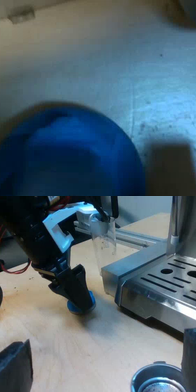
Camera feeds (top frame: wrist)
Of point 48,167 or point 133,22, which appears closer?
point 48,167

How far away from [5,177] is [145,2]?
7.4 centimetres

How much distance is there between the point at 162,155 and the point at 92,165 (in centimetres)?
5.2

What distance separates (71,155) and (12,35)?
56 millimetres

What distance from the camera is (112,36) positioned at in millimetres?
146

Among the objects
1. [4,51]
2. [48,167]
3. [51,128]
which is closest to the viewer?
[48,167]

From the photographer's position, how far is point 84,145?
0.116 m

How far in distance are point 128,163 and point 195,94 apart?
36mm

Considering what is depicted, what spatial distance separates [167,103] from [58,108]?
3.8 cm

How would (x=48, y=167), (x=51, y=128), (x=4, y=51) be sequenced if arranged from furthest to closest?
(x=4, y=51) > (x=51, y=128) > (x=48, y=167)

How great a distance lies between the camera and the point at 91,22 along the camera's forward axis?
0.477ft

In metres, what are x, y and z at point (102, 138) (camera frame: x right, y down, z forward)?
(0.001, 0.012, 0.124)

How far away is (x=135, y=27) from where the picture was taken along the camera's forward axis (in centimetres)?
14.6

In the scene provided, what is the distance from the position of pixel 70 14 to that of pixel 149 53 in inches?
1.19

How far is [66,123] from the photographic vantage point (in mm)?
125

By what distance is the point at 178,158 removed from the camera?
14.9cm

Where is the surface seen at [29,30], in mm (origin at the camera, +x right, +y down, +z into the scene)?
(-23, -23, 144)

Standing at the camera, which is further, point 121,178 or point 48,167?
point 121,178

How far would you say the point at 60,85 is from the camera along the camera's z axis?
0.476 feet

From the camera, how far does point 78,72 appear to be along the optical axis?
14.6cm

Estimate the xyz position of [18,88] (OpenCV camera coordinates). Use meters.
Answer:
(-0.027, -0.003, 0.144)

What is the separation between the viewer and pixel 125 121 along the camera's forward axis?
147 mm
